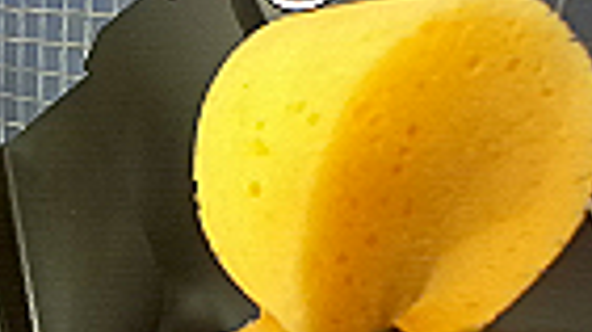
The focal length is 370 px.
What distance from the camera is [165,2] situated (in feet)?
0.757

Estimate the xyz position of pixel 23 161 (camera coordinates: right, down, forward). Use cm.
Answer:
(-27.6, -0.4, 34.9)

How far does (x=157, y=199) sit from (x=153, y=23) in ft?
0.391

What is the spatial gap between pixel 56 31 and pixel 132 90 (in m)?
0.486

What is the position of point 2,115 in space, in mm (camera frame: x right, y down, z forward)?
(-568, -98, 662)

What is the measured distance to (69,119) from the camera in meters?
0.324

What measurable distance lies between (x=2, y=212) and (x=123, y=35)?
0.239 m

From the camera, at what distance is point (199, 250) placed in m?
0.241

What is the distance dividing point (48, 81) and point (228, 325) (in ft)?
1.988

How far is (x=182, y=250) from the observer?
244mm

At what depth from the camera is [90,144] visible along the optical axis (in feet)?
1.019

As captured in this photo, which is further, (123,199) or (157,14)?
(123,199)

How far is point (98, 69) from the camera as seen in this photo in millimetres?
259

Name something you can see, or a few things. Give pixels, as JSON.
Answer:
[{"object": "orange-yellow sponge", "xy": [396, 174]}]

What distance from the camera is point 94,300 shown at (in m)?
0.300

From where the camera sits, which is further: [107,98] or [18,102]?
[18,102]

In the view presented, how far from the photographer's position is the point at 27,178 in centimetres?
34.4

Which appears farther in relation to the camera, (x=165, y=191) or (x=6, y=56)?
(x=6, y=56)
